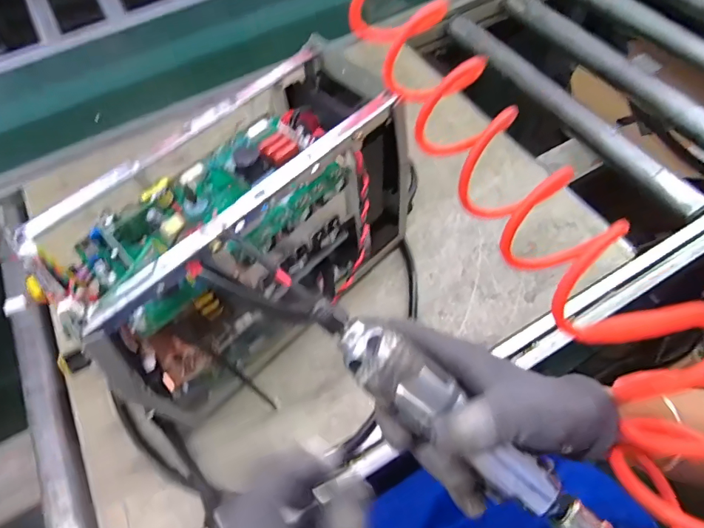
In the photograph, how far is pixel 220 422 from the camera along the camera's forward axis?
1.568 feet

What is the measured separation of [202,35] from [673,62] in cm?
99.3

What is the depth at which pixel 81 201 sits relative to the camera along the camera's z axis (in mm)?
367

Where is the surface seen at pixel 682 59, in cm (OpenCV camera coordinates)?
(64.8, -40.0, 82.8)

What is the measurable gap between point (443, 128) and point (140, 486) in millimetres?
663

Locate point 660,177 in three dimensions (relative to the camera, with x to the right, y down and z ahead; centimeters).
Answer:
(45.8, -12.7, 62.8)

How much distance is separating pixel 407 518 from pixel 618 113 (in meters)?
0.935

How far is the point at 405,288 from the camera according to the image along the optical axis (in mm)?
549

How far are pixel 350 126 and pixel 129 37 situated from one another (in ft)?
2.692

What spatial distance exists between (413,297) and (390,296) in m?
0.029

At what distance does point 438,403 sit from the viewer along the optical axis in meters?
0.255

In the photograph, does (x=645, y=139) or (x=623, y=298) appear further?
(x=645, y=139)

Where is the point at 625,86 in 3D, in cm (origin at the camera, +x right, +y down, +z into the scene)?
(50.6, -32.6, 78.2)

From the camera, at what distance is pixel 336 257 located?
52.3cm

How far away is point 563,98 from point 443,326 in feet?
1.607

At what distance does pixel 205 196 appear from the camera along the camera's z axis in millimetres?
402

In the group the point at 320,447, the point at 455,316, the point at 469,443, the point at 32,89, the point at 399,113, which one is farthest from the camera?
the point at 32,89

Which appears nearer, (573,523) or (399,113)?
(573,523)

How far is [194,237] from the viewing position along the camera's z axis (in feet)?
1.091

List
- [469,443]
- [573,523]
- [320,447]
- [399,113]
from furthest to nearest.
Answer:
[320,447] > [399,113] > [573,523] > [469,443]

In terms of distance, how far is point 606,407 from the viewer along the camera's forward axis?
0.881 ft

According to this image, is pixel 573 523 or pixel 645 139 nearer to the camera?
pixel 573 523

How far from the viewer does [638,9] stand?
2.826 feet
